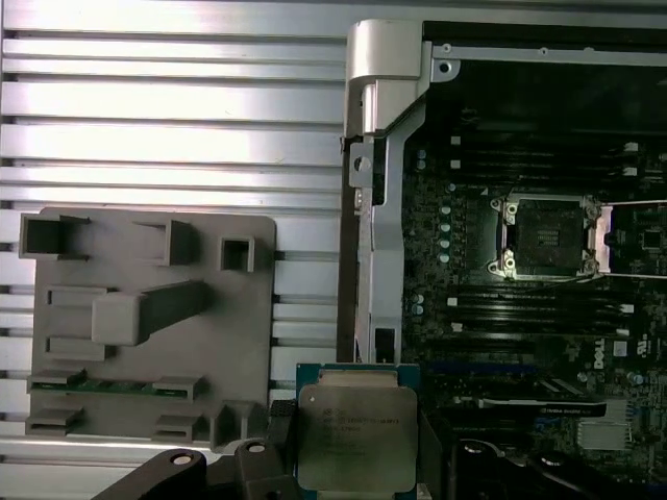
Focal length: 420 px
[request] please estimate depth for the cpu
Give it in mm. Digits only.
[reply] 147
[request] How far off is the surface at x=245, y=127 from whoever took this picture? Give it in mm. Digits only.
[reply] 382
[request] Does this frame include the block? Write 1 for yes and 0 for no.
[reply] 1
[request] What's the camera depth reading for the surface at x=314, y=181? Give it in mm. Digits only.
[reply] 382
